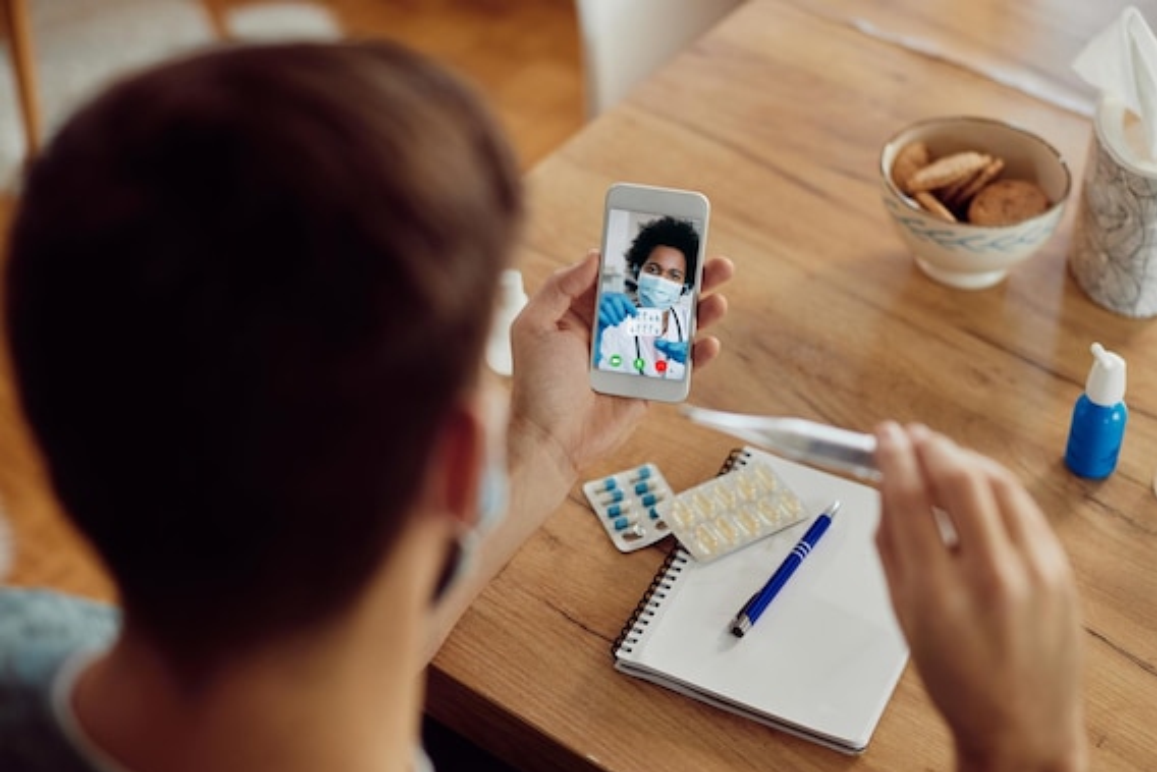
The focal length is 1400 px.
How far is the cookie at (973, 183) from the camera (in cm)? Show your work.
Edge pixels: (944, 204), (1004, 161)
True size parallel to the image plane ≈ 6.3 cm
Apparent size = √((1004 − 944)² + (204 − 161)²) = 74 px
Depth = focal length × true size / apparent size = 1400 × 6.3 / 74 = 119.2 cm
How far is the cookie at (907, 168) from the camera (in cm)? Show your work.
Edge pixels: (924, 144), (892, 182)
True size parallel to the image plane ≈ 4.4 cm
Apparent size = √((924 − 892)² + (182 − 144)²) = 50 px
Depth = focal length × true size / apparent size = 1400 × 4.4 / 50 = 123.2 cm
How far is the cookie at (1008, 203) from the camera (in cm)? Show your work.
Edge pixels: (966, 213), (1049, 200)
True size parallel to the image plane ≈ 7.1 cm
Apparent size = √((1049 − 966)² + (213 − 200)²) = 84 px
Depth = focal length × true size / apparent size = 1400 × 7.1 / 84 = 118.3 cm
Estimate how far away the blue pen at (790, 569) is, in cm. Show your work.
Edge pixels: (839, 502), (732, 635)
True size parallel to the image plane ≈ 12.1 cm
Apparent size = √((839 − 732)² + (635 − 502)²) = 171 px
Depth = focal length × true size / apparent size = 1400 × 12.1 / 171 = 99.1 cm
